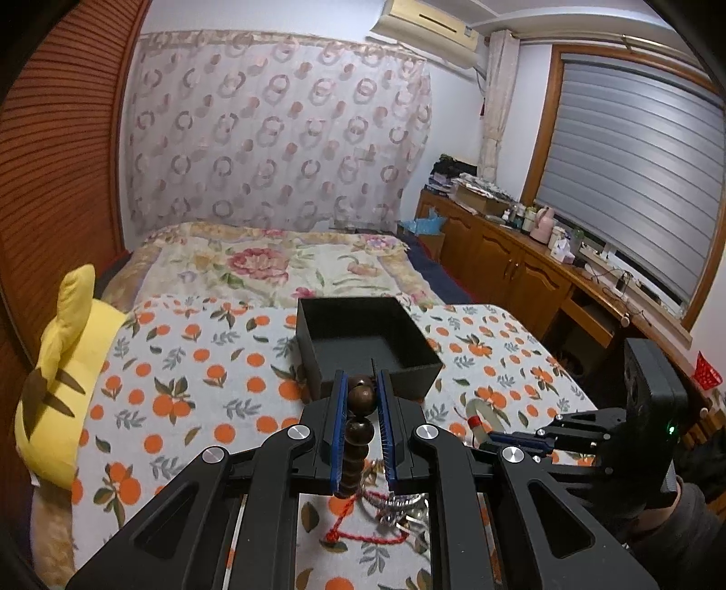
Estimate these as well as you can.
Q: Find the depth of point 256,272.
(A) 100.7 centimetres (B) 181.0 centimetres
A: A
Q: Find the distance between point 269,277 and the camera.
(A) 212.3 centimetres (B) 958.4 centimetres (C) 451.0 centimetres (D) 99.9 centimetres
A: D
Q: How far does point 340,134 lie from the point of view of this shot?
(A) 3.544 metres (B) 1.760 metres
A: B
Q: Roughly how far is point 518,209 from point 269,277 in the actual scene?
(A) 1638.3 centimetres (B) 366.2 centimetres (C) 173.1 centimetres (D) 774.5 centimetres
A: C
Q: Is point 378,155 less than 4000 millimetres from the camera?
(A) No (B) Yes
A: B
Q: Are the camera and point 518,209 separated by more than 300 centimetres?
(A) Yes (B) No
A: B
